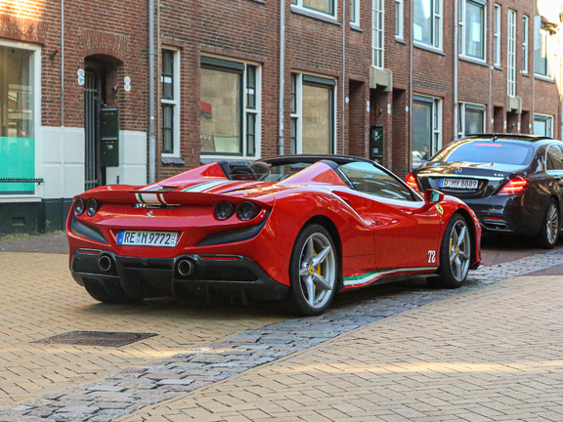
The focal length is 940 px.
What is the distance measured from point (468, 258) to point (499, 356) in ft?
12.4

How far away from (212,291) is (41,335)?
4.13 feet

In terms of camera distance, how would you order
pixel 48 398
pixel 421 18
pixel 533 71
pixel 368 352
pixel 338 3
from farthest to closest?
pixel 533 71 → pixel 421 18 → pixel 338 3 → pixel 368 352 → pixel 48 398

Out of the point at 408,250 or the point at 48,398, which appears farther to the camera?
the point at 408,250

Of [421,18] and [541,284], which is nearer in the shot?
[541,284]

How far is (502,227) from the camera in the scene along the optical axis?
12991 millimetres

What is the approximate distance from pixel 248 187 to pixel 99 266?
51.1 inches

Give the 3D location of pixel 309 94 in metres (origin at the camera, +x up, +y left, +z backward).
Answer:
(2.81, -0.67, -22.71)

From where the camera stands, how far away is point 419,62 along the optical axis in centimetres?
2784

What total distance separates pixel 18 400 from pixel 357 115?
20857 millimetres

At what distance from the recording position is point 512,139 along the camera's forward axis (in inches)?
558

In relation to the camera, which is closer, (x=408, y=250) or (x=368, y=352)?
(x=368, y=352)

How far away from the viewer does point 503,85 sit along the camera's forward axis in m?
34.4

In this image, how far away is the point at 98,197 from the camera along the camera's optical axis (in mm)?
7458

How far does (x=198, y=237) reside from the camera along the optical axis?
6867mm

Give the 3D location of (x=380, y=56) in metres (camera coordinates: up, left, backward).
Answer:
(4.19, -2.68, -25.55)

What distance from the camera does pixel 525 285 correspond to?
943 cm

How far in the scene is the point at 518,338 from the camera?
646 cm

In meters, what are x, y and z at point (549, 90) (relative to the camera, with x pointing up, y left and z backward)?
(4.99, -11.10, -39.14)

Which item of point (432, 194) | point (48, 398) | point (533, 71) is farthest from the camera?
point (533, 71)

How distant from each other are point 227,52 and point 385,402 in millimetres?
15198

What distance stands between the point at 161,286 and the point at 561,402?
3302 mm

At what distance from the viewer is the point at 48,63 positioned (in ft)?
49.7
